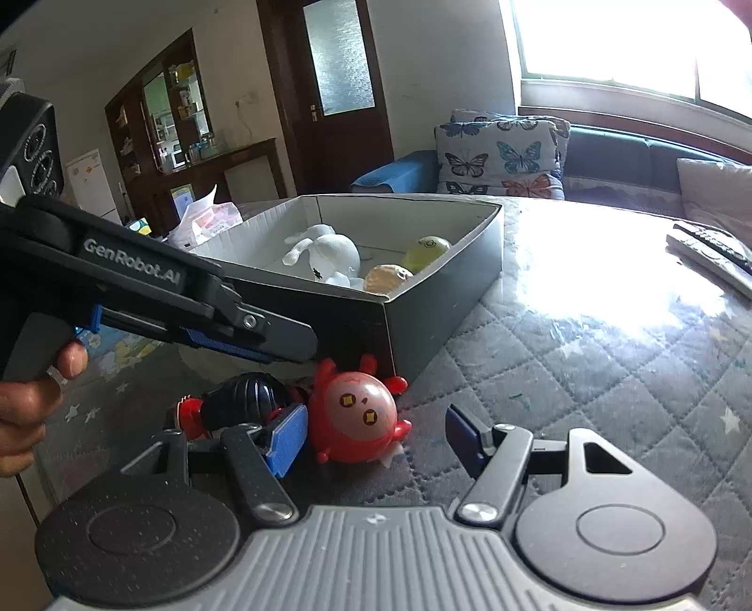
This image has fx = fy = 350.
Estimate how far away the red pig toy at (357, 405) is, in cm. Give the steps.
Actual size: about 4.5 cm
Endpoints: (354, 372), (362, 461)
Size in the image = sqrt((362 - 354)^2 + (461 - 372)^2) = 89 px
Distance = focal length * actual size / size in the image = 350 * 4.5 / 89 = 17.7 cm
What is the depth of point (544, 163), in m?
1.30
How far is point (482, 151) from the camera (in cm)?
140.1
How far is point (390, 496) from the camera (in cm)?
16.7
